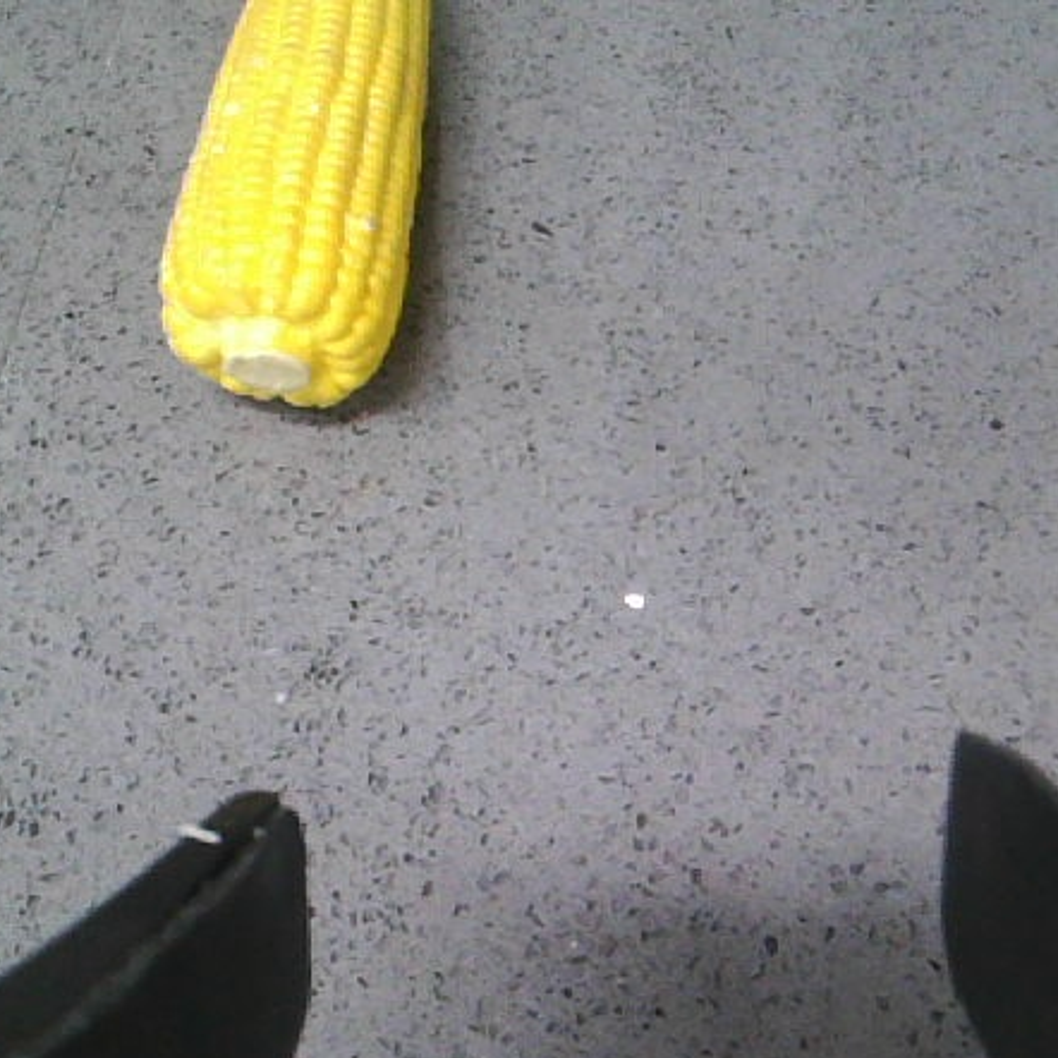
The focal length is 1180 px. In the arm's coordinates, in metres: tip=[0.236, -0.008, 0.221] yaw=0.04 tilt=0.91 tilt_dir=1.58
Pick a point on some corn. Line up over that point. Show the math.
Corn: at (286, 262)
Going straight down, the gripper lands at: (616, 1054)
Offset right in the image ≈ -0.067 m
Offset up in the image ≈ 0.145 m
Image right, in the arm's axes = (cos(yaw), sin(yaw)) = (cos(0.04), sin(0.04)) = (0.999, 0.040)
Image up, in the arm's axes = (-sin(yaw), cos(yaw)) = (-0.040, 0.999)
Move = offset right × image right + offset up × image up = -0.067 × (0.999, 0.040) + 0.145 × (-0.040, 0.999) = (-0.073, 0.142) m
New position = tip + move = (0.236, -0.008) + (-0.073, 0.142) = (0.163, 0.134) m
Length of the move = √((-0.073)² + 0.142²) = 0.160 m
Lined up before moving (within 0.02 m)? 0.160 ≥ 0.02, so no
